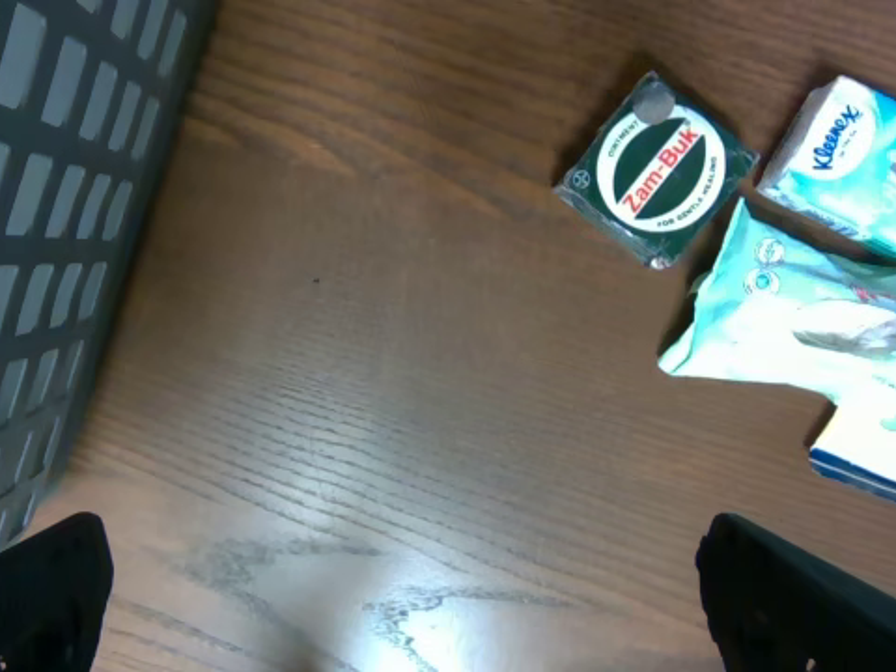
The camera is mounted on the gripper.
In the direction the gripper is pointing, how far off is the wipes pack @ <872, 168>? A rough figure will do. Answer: Approx. 19 cm.
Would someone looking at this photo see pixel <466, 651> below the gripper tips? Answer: Yes.
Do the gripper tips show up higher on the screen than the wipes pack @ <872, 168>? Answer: No.
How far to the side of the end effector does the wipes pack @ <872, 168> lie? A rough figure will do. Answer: Right by 20 cm.
